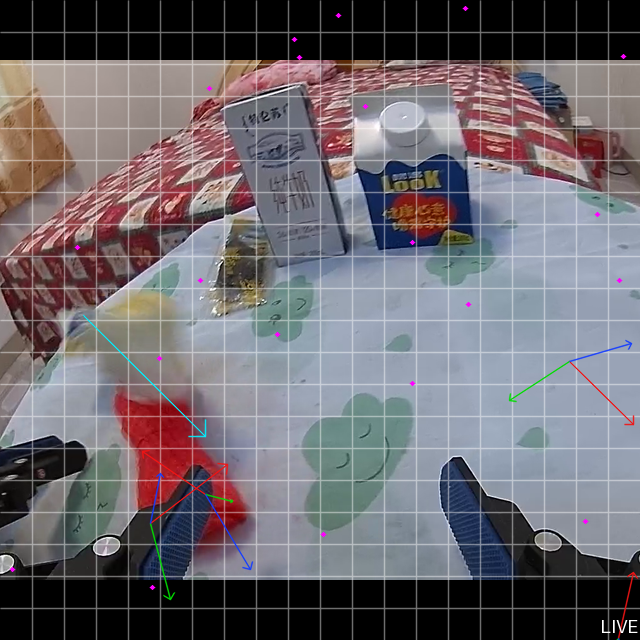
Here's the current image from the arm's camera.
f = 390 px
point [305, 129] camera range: 23.2 centimetres
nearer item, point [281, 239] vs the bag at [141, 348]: the bag at [141, 348]
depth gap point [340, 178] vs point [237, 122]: 20.2 centimetres
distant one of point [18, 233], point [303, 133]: point [18, 233]
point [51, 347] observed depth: 124.1 centimetres
